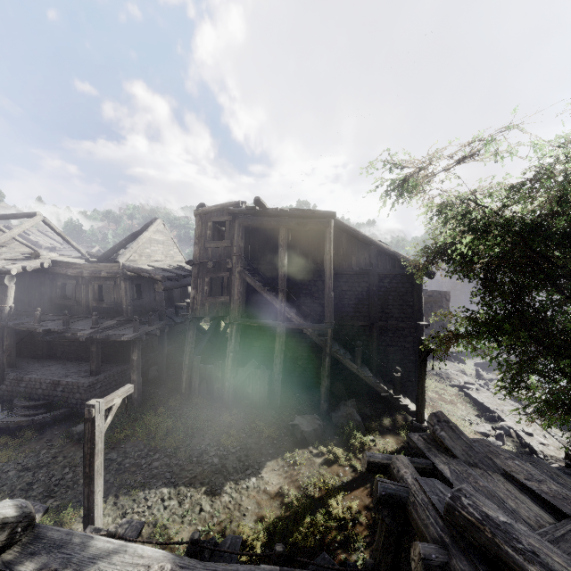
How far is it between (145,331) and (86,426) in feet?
25.6

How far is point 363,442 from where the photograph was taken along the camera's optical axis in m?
12.2

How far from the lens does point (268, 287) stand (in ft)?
46.7

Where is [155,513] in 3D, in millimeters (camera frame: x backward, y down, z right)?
(-8891, 7099, -4042)

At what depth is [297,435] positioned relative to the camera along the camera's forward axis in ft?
39.7

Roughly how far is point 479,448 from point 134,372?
538 inches

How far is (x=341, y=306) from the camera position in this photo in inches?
632

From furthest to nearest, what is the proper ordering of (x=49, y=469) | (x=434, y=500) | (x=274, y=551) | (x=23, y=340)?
(x=23, y=340) → (x=49, y=469) → (x=274, y=551) → (x=434, y=500)

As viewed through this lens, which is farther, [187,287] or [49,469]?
[187,287]

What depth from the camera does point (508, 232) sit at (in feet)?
21.6

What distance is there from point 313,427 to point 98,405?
8.65 metres

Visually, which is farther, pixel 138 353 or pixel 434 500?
pixel 138 353

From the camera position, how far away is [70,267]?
643 inches

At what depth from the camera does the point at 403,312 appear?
15.8 meters

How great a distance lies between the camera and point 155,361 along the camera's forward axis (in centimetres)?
1747

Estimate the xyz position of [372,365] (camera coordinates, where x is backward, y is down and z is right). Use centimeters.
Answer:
(-1570, 439, 478)

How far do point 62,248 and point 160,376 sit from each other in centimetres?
4535

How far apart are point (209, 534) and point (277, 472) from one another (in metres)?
2.99

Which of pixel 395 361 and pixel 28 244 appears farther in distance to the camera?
pixel 28 244

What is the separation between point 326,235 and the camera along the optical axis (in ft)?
45.9

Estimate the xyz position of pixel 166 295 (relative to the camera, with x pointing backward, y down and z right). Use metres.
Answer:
(-20.25, 0.73, -8.45)

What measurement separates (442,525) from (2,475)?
14.0 metres

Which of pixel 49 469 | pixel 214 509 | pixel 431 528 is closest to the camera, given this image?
pixel 431 528
